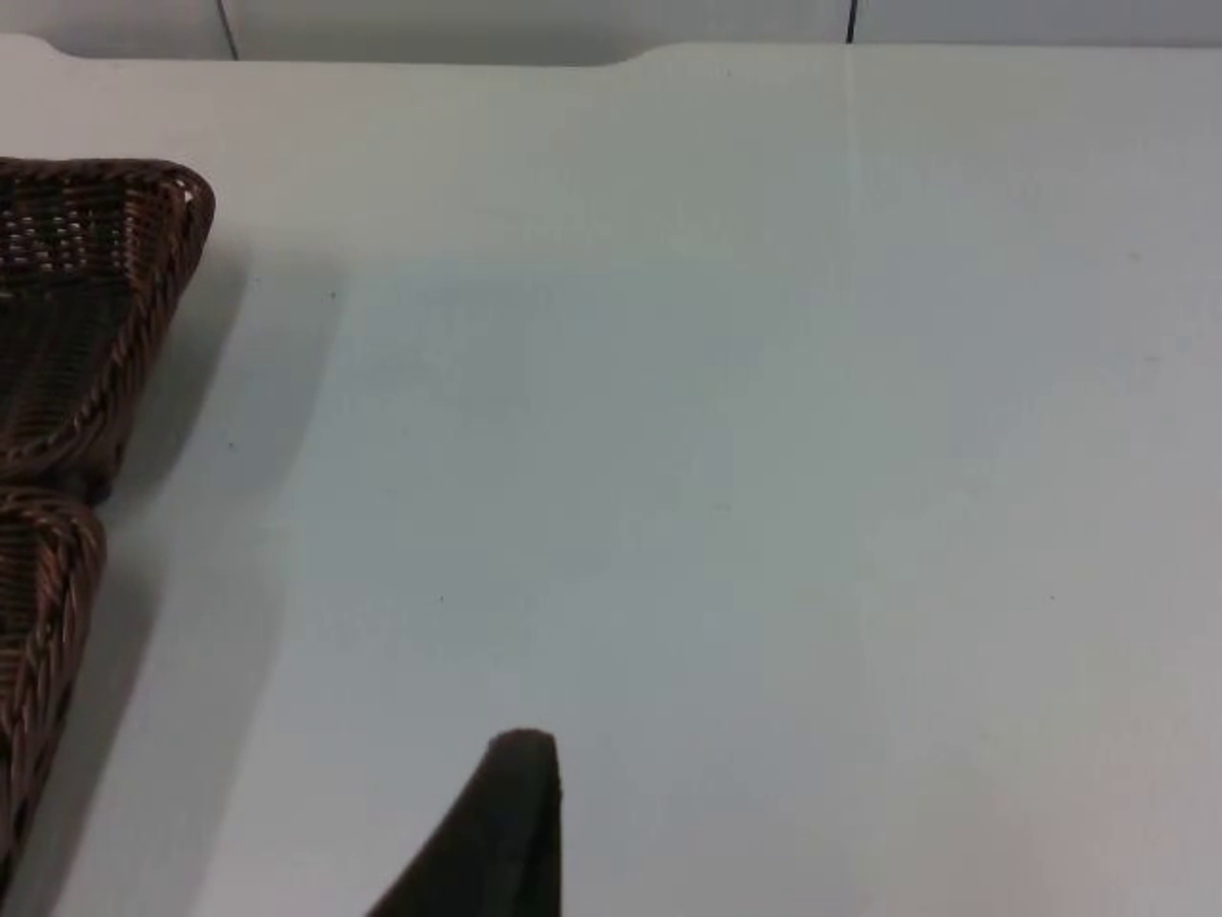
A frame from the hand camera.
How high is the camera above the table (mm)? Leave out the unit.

385

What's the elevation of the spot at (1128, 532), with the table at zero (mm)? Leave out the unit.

0

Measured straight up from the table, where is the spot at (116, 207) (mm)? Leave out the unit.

55

